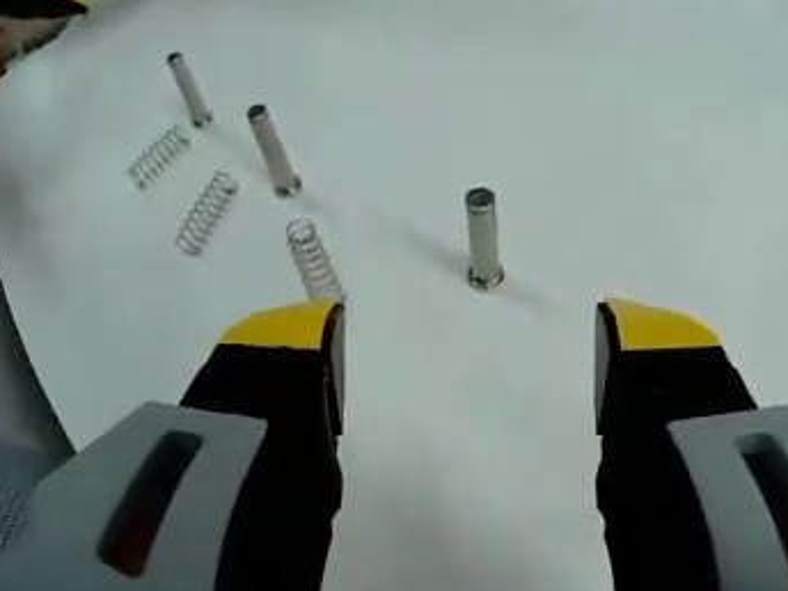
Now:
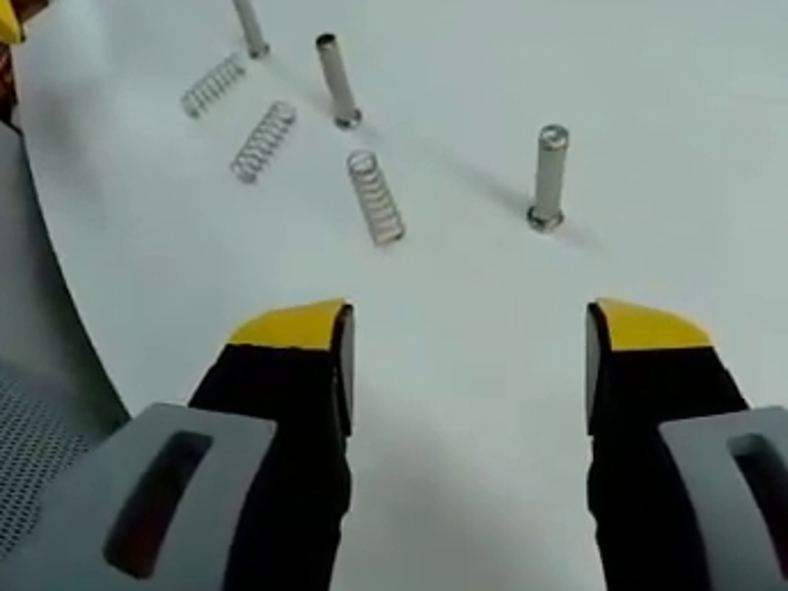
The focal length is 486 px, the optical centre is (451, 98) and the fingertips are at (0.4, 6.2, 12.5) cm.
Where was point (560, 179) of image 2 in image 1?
[494, 240]
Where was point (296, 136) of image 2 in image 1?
[238, 206]
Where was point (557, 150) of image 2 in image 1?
[486, 212]
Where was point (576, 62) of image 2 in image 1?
[514, 115]
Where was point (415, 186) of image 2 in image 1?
[355, 253]
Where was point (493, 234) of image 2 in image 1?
[434, 297]
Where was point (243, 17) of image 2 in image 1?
[184, 87]
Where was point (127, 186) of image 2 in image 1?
[80, 260]
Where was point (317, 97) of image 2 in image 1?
[257, 166]
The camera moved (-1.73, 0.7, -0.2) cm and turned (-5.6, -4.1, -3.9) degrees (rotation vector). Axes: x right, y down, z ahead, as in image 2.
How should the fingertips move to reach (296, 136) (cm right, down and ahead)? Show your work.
Same point in image 1: (238, 206)
Lens distortion: too large to triangulate
Depth ≈ 27.4 cm
Right of the camera ≈ -9.1 cm
Down from the camera ≈ 2.2 cm
Offset = (right, down, depth) − fingertips = (-9.1, 2.2, 27.4) − (0.4, 6.2, 12.5) = (-9.5, -4.0, 14.9) cm
Between the fingers? no
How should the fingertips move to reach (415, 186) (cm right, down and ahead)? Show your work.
Same point in image 1: (355, 253)
Lens distortion: too large to triangulate
Depth ≈ 24.0 cm
Right of the camera = (x − centre x) × depth / focal length = (415 − 451) × 24.0 / 486 = -1.8 cm
Down from the camera = (y − centre y) × depth / focal length = (186 − 98) × 24.0 / 486 = 4.3 cm
Offset = (right, down, depth) − fingertips = (-1.8, 4.3, 24.0) − (0.4, 6.2, 12.5) = (-2.2, -1.9, 11.5) cm
Between the fingers? no
